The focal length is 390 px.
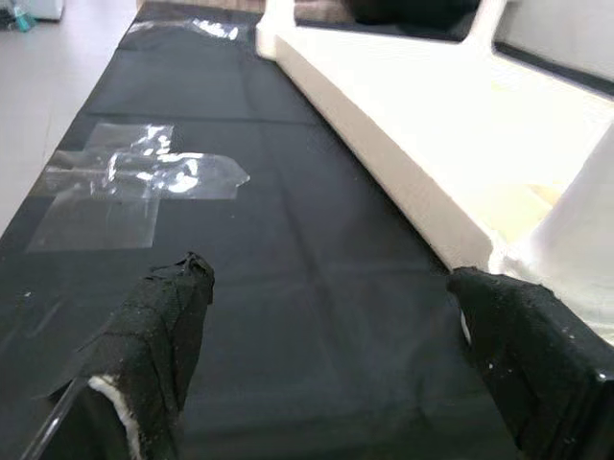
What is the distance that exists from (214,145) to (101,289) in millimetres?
147

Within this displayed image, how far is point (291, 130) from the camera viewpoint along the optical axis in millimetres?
320

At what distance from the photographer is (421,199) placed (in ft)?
0.725

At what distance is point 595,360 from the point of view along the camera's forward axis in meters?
0.062

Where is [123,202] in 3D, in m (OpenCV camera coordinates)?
(-0.106, -0.016, 0.216)

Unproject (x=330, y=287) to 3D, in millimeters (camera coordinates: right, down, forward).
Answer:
(8, 26, 186)

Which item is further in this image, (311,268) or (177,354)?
(311,268)

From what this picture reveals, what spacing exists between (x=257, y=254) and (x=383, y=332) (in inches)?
2.85

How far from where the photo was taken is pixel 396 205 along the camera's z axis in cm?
24.8

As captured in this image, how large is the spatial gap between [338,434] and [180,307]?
8.7 centimetres

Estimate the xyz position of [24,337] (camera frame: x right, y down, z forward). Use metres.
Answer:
(-0.108, 0.039, 0.145)

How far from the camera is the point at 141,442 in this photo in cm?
6.4

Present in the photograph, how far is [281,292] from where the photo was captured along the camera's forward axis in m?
0.179

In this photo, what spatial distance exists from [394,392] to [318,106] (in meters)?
0.271

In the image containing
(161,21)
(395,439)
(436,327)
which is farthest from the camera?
(161,21)

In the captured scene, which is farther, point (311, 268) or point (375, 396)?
point (311, 268)

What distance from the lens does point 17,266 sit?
17.0cm

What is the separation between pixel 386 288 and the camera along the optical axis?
18.9cm

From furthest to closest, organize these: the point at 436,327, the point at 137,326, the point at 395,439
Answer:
the point at 436,327
the point at 395,439
the point at 137,326

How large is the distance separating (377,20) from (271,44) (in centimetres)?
51.0

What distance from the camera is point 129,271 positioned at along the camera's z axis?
0.178 metres

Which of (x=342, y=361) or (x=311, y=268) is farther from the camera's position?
(x=311, y=268)

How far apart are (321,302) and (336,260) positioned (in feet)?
0.100
